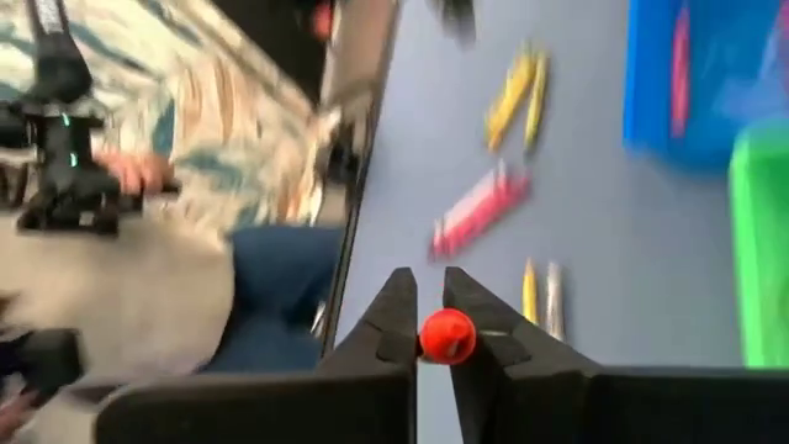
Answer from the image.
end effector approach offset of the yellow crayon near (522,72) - 276 mm
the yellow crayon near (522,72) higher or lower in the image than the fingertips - Higher
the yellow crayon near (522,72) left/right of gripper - Right
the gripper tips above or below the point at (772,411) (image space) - Above
